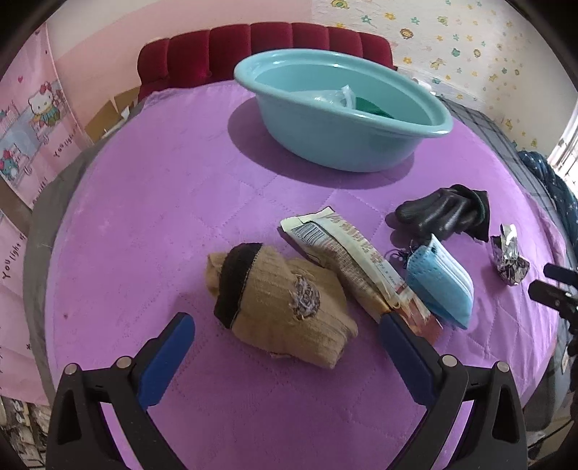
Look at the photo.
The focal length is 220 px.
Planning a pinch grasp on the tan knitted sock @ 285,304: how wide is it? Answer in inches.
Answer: 2.7 inches
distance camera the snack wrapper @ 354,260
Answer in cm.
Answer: 15.2 centimetres
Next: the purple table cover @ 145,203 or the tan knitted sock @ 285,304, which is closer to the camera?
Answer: the tan knitted sock
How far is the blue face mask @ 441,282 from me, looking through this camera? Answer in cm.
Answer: 13.9 centimetres
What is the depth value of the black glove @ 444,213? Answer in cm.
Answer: 17.1 centimetres
